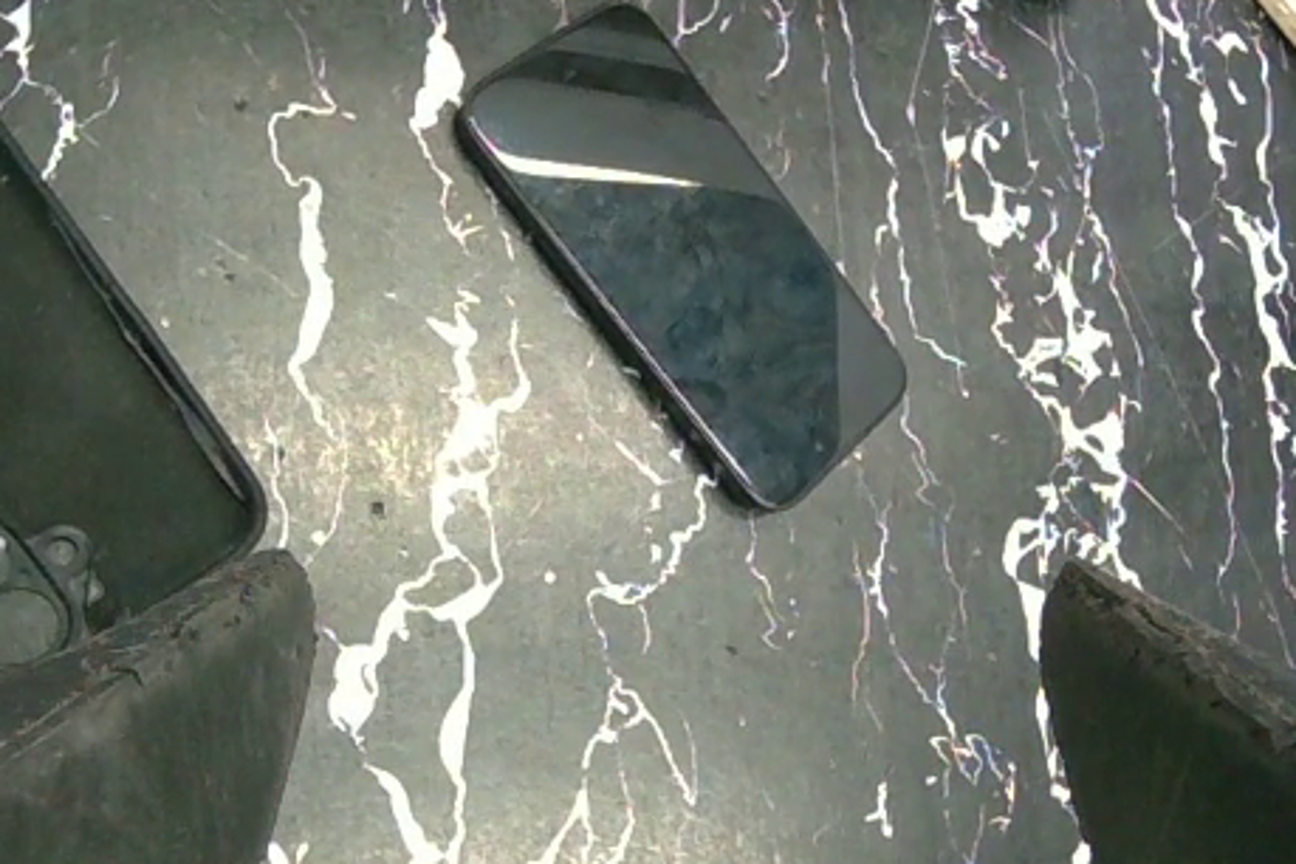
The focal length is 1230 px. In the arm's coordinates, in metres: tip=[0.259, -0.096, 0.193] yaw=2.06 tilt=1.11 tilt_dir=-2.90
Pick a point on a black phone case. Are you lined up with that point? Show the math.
Black phone case: at (43, 439)
Spot straight below the gripper: (365, 621)
Offset right in the picture ≈ -0.076 m
Offset up in the picture ≈ 0.039 m
Picture right, in the arm's axes = (cos(yaw), sin(yaw)) = (cos(2.06), sin(2.06)) = (-0.470, 0.883)
Picture up, in the arm's axes = (-sin(yaw), cos(yaw)) = (-0.883, -0.470)
Move = offset right * picture right + offset up * picture up = -0.076 * (-0.470, 0.883) + 0.039 * (-0.883, -0.470) = (0.001, -0.085) m
Target = tip + move = (0.259, -0.096) + (0.001, -0.085) = (0.260, -0.181) m
Distance to move = sqrt(0.001^2 + (-0.085)^2) = 0.085 m
Lined up (within 0.02 m)? 0.085 >= 0.02, so no
